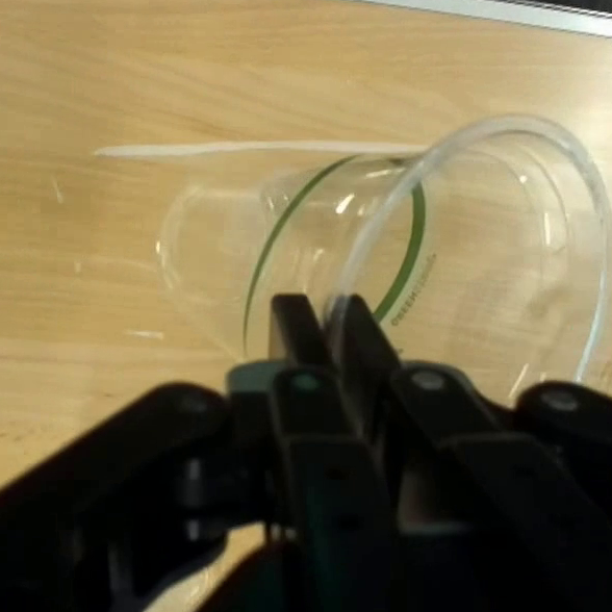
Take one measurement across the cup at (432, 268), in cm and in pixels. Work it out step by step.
Real size ~ 21.0 cm
Endpoints: (174, 300), (609, 247)
Size in pixels = sqrt((609 - 174)**2 + (300 - 247)**2) = 438 px
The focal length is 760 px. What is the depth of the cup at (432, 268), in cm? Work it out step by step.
Depth = focal length * real size / size in pixels = 760 * 21.0 / 438 = 36.4 cm
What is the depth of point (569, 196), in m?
0.355
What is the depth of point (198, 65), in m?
0.316
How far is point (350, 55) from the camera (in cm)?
32.2
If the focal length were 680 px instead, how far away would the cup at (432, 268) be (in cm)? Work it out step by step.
Depth = focal length * real size / size in pixels = 680 * 21.0 / 438 = 32.6 cm
